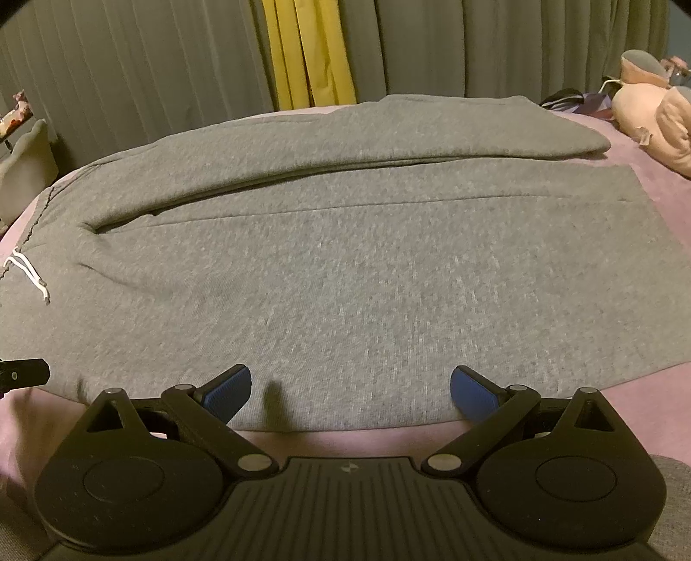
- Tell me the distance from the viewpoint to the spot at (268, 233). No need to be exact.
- 270 mm
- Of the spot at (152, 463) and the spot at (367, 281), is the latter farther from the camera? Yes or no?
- yes
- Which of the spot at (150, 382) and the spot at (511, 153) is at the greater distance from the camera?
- the spot at (511, 153)
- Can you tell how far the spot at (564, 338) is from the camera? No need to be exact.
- 173 mm
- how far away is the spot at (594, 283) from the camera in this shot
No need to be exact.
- 194 mm
